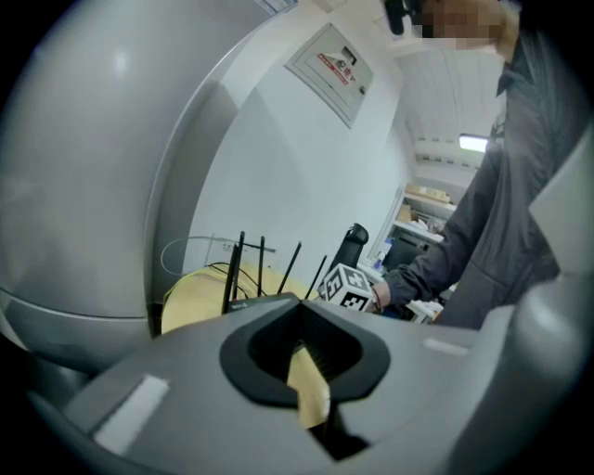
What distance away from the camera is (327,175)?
2.273ft

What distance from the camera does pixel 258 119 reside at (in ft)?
1.42

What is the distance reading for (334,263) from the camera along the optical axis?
3.937 feet

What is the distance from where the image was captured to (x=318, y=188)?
2.289ft

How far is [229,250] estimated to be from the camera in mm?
580

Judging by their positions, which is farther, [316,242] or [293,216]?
[316,242]

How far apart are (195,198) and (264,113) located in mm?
424

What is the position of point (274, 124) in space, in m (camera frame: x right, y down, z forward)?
(-0.097, -0.449, 0.470)

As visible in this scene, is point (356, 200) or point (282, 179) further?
point (356, 200)

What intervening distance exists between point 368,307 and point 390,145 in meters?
1.79

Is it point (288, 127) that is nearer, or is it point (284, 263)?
point (288, 127)

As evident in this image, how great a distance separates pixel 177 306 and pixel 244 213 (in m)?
0.41

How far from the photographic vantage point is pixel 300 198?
0.67 m

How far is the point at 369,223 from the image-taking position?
5.024 ft

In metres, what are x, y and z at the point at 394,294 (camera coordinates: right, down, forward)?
(0.204, 0.123, 0.249)

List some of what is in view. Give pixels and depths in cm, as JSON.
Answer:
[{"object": "router", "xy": [246, 303], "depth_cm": 33.1}]

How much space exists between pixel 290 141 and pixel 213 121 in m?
0.32

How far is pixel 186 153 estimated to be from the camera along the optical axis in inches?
16.61
